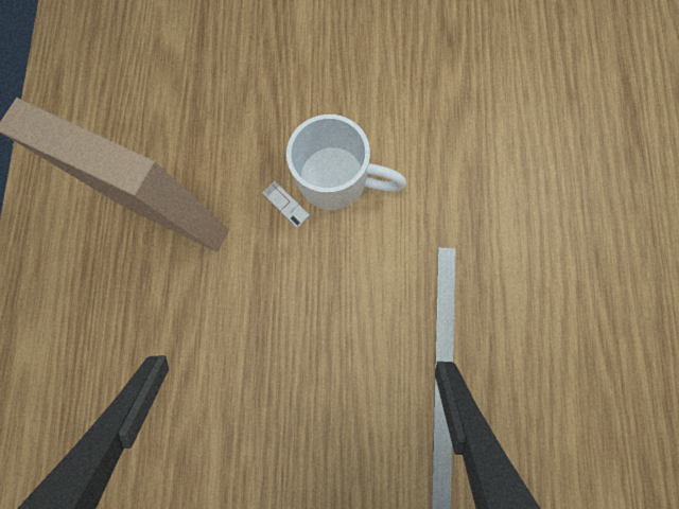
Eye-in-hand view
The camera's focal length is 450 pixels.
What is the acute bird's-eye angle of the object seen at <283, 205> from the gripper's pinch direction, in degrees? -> Approximately 44°
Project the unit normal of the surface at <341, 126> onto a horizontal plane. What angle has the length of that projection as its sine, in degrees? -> Approximately 89°
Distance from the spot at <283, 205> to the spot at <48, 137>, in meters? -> Approximately 0.220 m
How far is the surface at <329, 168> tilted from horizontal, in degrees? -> Approximately 0°
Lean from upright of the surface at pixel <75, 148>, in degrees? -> Approximately 90°
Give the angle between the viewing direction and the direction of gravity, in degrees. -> Approximately 12°
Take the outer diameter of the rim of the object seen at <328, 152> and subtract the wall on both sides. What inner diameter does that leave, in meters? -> Approximately 0.070 m
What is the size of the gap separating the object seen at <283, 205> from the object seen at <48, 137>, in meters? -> Approximately 0.052 m
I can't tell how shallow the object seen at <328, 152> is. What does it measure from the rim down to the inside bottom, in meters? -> Approximately 0.059 m
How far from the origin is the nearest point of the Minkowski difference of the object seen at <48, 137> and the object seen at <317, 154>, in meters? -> Approximately 0.084 m
